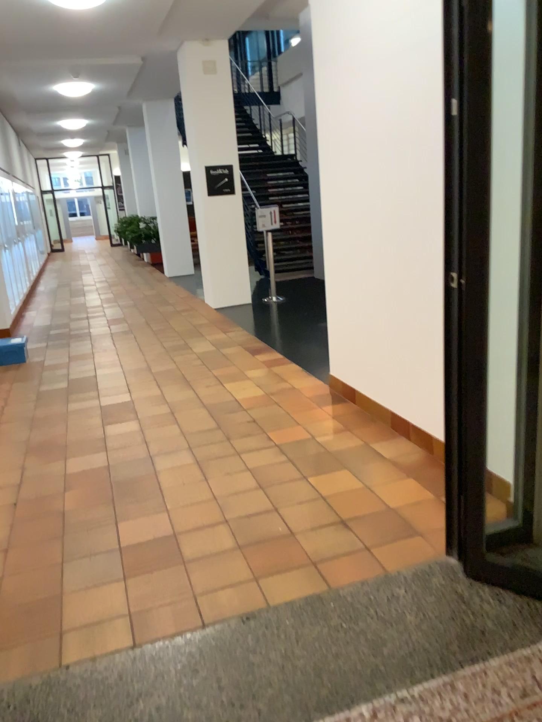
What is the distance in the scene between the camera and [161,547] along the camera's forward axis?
8.87 ft

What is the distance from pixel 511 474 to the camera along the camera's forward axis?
2820mm

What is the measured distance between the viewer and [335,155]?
399 cm

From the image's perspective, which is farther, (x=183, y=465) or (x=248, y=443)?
(x=248, y=443)

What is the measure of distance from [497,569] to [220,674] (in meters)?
1.09

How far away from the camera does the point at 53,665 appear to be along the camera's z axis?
2.07 meters

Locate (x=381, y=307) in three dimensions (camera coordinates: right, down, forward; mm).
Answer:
(699, -287, 3752)

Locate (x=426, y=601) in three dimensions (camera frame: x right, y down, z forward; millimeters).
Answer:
(581, 920, 2217)

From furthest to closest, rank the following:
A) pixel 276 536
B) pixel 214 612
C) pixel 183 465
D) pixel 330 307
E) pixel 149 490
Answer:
pixel 330 307, pixel 183 465, pixel 149 490, pixel 276 536, pixel 214 612

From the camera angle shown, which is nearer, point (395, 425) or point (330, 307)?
point (395, 425)

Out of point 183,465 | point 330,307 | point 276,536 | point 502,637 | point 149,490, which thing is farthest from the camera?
point 330,307

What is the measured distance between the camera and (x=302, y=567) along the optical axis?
2475 millimetres

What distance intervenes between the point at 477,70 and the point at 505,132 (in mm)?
671

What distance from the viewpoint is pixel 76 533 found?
289cm

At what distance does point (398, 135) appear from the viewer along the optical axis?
3.24 meters

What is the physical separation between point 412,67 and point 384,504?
2192mm

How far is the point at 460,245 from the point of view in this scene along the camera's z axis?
2.06 m

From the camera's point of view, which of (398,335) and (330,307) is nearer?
(398,335)

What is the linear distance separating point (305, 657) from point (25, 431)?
3.10 metres

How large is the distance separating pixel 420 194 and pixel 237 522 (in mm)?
1913

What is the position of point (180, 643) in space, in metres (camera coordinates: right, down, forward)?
(-0.31, 1.03, 2.11)

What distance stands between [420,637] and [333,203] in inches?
115

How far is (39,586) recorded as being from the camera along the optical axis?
2.50m
